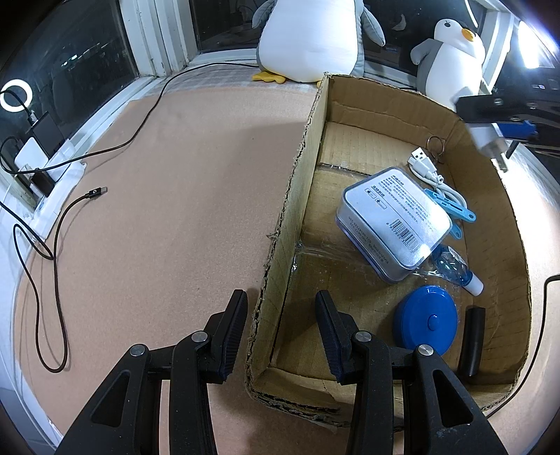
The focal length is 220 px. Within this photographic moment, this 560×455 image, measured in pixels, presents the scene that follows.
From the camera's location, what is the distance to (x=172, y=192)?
17.7 centimetres

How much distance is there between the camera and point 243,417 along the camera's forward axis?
9.9 cm

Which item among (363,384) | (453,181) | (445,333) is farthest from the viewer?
(453,181)

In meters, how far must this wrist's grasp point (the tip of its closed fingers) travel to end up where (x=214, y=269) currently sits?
0.050

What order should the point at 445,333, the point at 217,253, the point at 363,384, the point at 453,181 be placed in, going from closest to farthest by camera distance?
the point at 363,384
the point at 445,333
the point at 217,253
the point at 453,181

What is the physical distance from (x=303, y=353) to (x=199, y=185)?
15.8cm

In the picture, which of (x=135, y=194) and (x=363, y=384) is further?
(x=135, y=194)

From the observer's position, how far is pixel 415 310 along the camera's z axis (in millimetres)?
108

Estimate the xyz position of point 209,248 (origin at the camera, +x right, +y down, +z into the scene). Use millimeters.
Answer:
(-53, 7, 152)

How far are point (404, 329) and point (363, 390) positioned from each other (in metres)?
0.071

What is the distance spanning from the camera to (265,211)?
16.5 cm

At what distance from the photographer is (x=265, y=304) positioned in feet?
0.248

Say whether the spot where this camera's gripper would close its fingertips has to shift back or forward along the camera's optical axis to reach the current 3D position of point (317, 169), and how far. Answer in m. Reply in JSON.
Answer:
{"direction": "forward", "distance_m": 0.049}

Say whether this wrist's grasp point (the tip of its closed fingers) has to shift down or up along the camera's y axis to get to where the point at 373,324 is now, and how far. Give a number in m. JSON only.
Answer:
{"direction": "down", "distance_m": 0.019}

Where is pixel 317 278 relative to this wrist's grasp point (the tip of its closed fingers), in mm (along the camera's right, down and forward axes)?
(24, -9, 5)

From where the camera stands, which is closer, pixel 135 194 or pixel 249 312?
pixel 249 312

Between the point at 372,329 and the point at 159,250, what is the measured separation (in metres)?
0.164

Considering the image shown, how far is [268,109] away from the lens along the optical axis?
23.6 centimetres

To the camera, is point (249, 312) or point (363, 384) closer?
point (363, 384)

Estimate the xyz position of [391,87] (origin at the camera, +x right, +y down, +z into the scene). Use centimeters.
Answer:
(11.4, -15.7, 16.0)

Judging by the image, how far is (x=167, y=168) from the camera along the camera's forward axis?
0.627 ft

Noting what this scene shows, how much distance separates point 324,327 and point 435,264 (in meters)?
0.101

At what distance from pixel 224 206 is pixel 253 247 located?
44mm

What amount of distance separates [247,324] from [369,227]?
0.097 m

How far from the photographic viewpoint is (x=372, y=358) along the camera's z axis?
0.062 metres

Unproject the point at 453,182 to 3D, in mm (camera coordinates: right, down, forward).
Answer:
(189, -61, 174)

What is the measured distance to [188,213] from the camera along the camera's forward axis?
16.6cm
